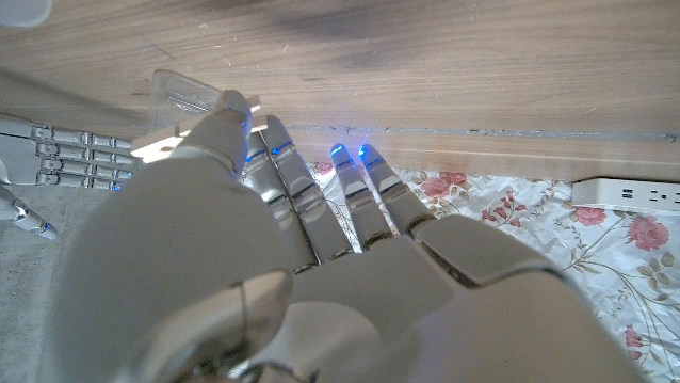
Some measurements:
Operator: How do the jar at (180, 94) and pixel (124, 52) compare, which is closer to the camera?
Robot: The nearer one is pixel (124, 52).
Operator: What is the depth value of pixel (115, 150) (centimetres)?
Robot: Around 40.5cm.
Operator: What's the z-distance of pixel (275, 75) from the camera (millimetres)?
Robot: Its depth is about 247mm.
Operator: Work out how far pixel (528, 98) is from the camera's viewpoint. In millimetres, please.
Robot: It's 228mm away.
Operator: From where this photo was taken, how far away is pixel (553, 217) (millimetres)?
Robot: Its depth is about 513mm.
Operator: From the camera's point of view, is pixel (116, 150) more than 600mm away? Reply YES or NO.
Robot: NO.
